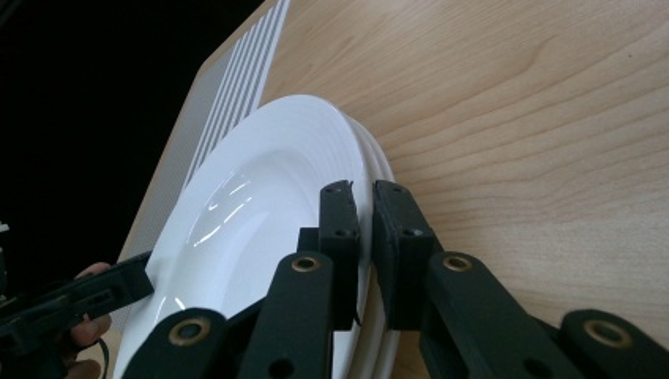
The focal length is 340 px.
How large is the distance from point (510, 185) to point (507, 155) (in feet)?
0.047

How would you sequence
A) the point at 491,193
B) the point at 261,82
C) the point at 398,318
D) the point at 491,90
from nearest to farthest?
the point at 398,318 → the point at 491,193 → the point at 491,90 → the point at 261,82

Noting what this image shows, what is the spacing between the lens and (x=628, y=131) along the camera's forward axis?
11.5 cm

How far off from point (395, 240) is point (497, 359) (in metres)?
0.031

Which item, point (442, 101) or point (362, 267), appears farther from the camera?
point (442, 101)

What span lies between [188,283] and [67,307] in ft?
0.227

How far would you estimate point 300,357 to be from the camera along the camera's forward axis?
0.158 ft

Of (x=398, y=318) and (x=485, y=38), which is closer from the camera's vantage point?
(x=398, y=318)

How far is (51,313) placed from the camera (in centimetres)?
20.2

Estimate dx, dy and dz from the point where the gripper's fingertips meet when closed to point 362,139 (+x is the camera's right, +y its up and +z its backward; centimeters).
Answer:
(0.2, 2.5, -2.0)

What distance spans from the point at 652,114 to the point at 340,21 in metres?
0.255

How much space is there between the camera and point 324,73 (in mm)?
291

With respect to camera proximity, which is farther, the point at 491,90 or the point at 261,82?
the point at 261,82

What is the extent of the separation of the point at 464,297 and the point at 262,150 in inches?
6.38

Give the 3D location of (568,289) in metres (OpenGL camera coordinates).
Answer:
(0.075, -0.032, -0.109)

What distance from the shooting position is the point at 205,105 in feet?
1.746

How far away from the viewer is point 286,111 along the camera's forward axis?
18.5cm

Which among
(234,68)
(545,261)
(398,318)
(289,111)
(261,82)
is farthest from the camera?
(234,68)

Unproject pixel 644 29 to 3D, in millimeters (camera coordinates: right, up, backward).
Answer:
(113, 58, -124)

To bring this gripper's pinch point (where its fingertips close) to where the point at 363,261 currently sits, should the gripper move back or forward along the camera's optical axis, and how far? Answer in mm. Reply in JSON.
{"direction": "back", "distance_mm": 21}

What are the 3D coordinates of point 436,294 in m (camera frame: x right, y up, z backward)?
(0.020, -0.020, -0.066)

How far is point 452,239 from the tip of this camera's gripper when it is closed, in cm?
5.4

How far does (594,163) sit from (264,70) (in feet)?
1.180

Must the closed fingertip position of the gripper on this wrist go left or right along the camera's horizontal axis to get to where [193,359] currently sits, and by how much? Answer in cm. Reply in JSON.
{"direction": "left", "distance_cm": 2.9}

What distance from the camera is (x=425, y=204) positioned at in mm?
162

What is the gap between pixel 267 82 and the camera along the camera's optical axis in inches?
14.90

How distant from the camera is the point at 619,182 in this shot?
0.111m
